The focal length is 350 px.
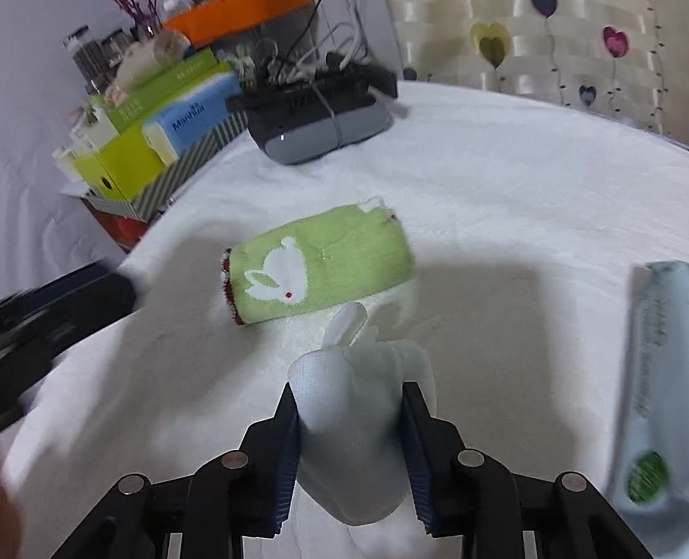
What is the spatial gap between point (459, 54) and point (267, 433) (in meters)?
0.537

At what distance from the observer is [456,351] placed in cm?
17.4

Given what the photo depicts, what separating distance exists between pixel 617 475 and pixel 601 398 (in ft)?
0.141

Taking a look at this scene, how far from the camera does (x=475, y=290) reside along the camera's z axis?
0.194 m

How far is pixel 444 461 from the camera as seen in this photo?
0.245 ft

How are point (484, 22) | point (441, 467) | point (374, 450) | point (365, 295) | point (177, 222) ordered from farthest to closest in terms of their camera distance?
1. point (484, 22)
2. point (177, 222)
3. point (365, 295)
4. point (374, 450)
5. point (441, 467)

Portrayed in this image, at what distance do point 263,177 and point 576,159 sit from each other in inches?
11.60

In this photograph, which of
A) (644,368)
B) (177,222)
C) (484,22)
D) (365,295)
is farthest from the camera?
(484,22)

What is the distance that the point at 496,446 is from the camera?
0.139m

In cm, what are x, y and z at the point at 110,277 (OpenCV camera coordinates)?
(-9.1, -0.3, 11.5)

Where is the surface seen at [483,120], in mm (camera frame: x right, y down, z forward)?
(139, -164, 310)

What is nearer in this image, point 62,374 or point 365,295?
point 365,295

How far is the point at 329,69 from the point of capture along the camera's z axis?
0.314 m

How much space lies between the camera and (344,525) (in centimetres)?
13.3

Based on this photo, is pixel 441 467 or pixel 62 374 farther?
pixel 62 374

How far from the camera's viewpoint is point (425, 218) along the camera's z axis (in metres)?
0.240

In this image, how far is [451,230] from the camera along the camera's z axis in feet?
0.744

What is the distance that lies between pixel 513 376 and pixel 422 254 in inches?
3.81

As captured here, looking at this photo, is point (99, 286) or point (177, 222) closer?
point (99, 286)

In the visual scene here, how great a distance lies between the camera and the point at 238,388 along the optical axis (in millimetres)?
193

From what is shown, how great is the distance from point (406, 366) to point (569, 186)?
22.0 centimetres

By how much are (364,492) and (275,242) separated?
0.154 meters

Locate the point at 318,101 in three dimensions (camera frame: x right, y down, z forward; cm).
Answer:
(-2.5, -16.9, 30.0)
